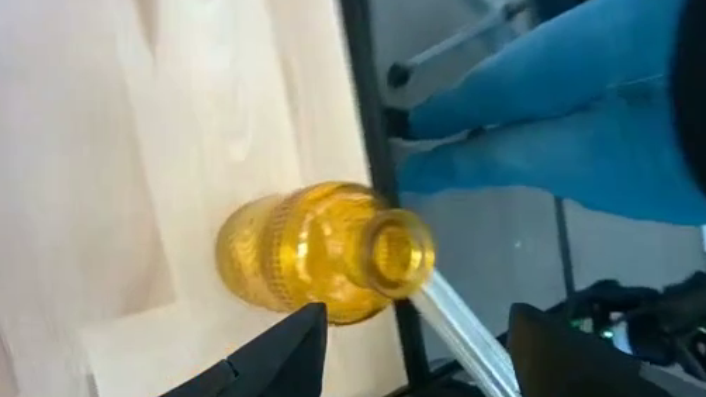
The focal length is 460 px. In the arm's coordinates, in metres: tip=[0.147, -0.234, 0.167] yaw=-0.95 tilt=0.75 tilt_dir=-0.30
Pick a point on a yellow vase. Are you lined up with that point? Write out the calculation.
Yellow vase: pixel (326, 252)
Spot straight below the gripper: (210, 300)
Offset right in the image ≈ 0.017 m
Offset up in the image ≈ 0.021 m
Image right, in the arm's axes = (cos(yaw), sin(yaw)) = (cos(-0.95), sin(-0.95)) = (0.582, -0.813)
Image up, in the arm's axes = (-sin(yaw), cos(yaw)) = (0.813, 0.582)
Move = offset right * image right + offset up * image up = 0.017 * (0.582, -0.813) + 0.021 * (0.813, 0.582) = (0.027, -0.002) m
Target = tip + move = (0.147, -0.234) + (0.027, -0.002) = (0.174, -0.236) m
Distance to move = sqrt(0.027^2 + (-0.002)^2) = 0.027 m
Lined up (within 0.02 m)? 0.027 >= 0.02, so no
